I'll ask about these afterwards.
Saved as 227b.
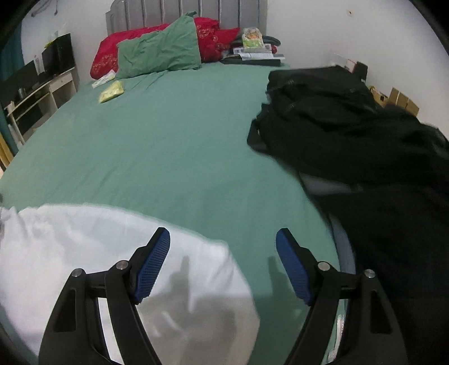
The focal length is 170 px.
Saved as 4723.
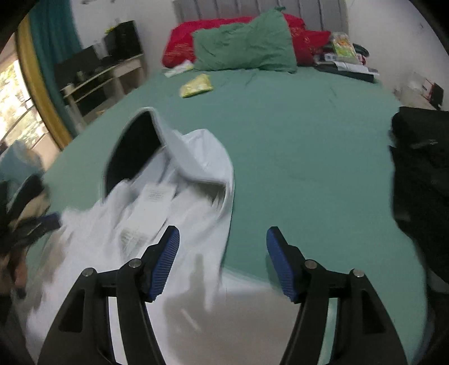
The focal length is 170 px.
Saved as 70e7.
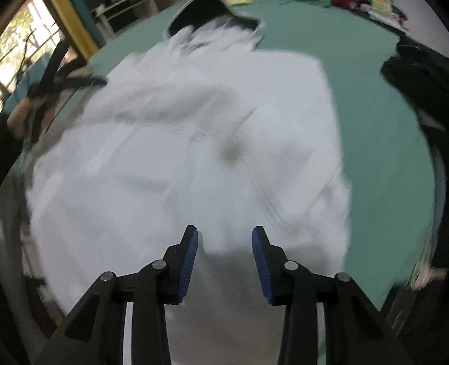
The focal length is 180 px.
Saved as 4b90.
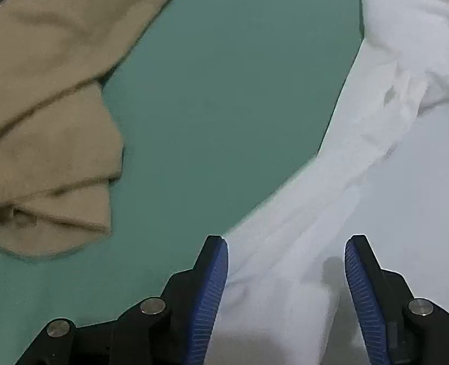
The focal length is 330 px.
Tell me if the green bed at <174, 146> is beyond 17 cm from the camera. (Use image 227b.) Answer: yes
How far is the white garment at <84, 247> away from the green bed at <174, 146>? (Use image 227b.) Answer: about 21.0 cm
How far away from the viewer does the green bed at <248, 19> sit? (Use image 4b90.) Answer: about 22.9 cm
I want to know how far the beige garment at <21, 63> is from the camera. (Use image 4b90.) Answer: about 15.2 cm
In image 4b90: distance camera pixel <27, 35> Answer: about 15.7 cm
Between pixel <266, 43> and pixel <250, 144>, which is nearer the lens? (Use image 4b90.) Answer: pixel <250, 144>
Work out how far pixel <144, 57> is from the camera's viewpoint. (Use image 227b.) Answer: about 67.4 cm
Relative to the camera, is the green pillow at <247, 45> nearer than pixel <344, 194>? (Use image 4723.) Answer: no
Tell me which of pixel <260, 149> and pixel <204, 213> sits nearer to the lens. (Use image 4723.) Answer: pixel <204, 213>
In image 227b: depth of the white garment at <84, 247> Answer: about 14.3 cm
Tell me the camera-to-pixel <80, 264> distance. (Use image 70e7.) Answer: about 13.3 cm
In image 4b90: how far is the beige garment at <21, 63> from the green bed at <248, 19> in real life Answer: about 16.4 cm
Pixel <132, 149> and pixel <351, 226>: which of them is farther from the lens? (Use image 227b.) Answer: pixel <132, 149>
